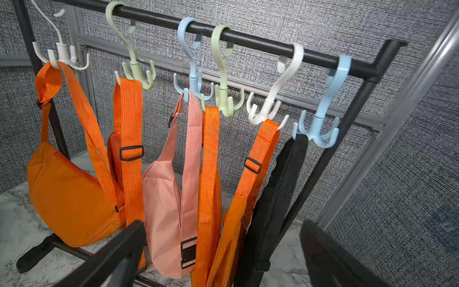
Estimate how far from the lens the orange strap at pixel (238, 214) is.
1: 299 millimeters 2: 583 millimeters
1
How much does the wrist need to advance for the fingertips to be even with the fabric at pixel (273, 203)?
1: 142 millimeters 2: 778 millimeters 3: 441 millimeters 4: 250 millimeters
1
How much farther forward along the tool axis is the hook at pixel (136, 76) than the fingertips?
1: 751 millimeters 2: 269 millimeters 3: 449 millimeters
2
Which way must you shift to be aligned with the hook at pixel (136, 76): left or right?
1: right 2: left
2
How far left/right must the TCP travel to sit in line with the orange strap at pixel (238, 214)?
1: left by 24 millimeters 2: right by 24 millimeters
2
